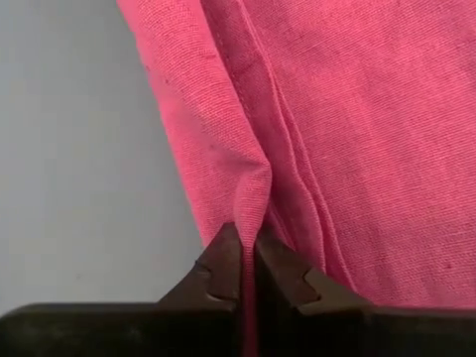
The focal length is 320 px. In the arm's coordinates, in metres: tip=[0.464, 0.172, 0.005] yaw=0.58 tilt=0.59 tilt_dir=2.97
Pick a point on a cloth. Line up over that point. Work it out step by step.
Cloth: at (346, 104)
Going straight down, the gripper lands at: (257, 231)
Error right in the image ≈ 0.030 m
Error up in the image ≈ 0.044 m
Image right, in the arm's axes = (cos(yaw), sin(yaw)) = (cos(0.58), sin(0.58)) = (0.836, 0.548)
Image up, in the arm's axes = (-sin(yaw), cos(yaw)) = (-0.548, 0.836)
Move = error right × image right + error up × image up = 0.030 × (0.836, 0.548) + 0.044 × (-0.548, 0.836) = (0.001, 0.053) m
Target = tip + move = (0.464, 0.172) + (0.001, 0.053) = (0.465, 0.225) m
Distance to move = √(0.001² + 0.053²) = 0.053 m
Lined up to begin with (within 0.02 m)? 0.053 ≥ 0.02, so no
